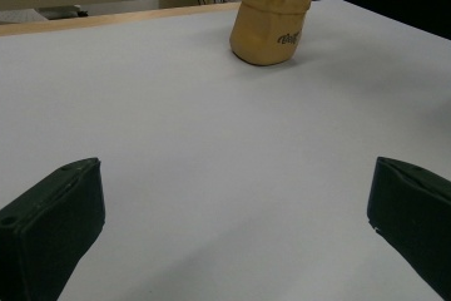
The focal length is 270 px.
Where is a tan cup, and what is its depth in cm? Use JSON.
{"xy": [269, 19], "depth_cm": 28.8}
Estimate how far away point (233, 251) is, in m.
0.153
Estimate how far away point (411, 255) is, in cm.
7.5
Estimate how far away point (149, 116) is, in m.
0.233
